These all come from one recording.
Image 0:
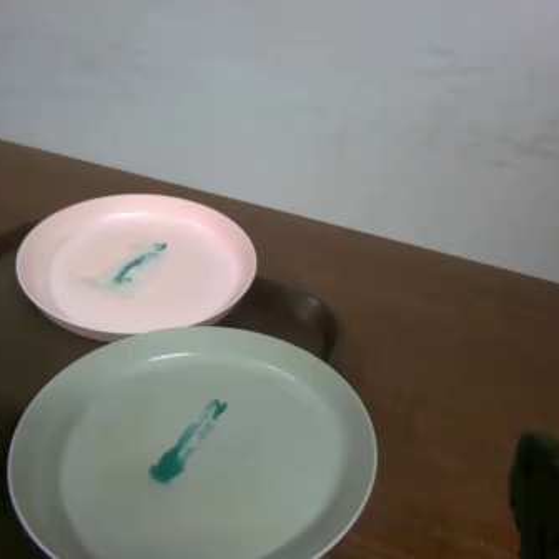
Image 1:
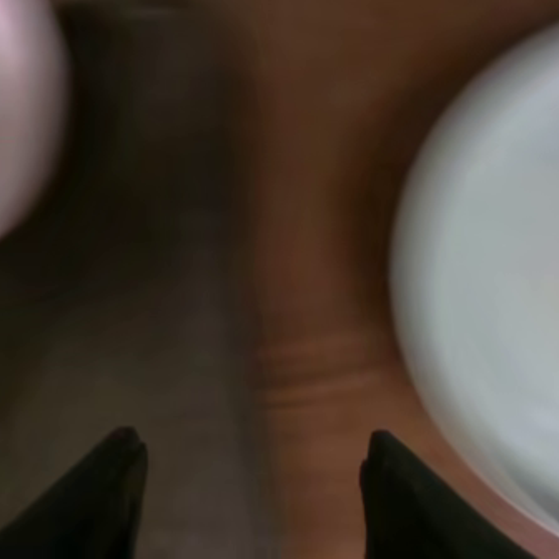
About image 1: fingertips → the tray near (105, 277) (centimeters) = 21
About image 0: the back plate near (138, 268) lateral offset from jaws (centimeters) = left: 10
